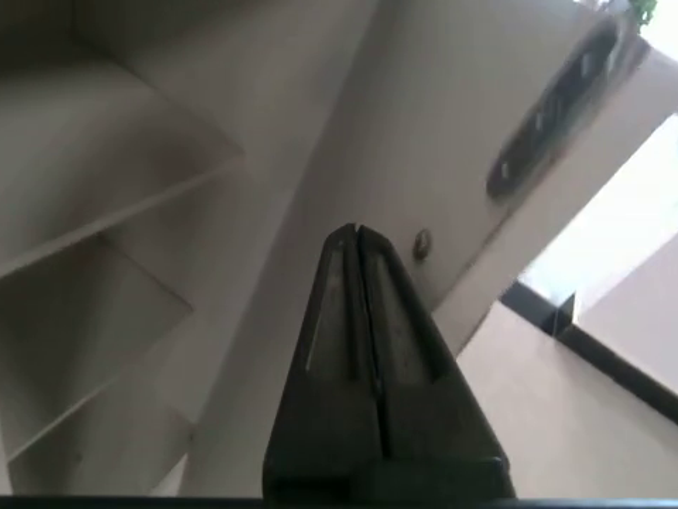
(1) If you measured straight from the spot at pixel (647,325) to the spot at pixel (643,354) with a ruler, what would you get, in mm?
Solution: 76 mm
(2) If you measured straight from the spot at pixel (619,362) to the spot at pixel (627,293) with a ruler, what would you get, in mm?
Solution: 190 mm
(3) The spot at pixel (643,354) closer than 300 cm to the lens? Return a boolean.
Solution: true
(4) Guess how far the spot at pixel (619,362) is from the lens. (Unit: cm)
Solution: 118.8 cm
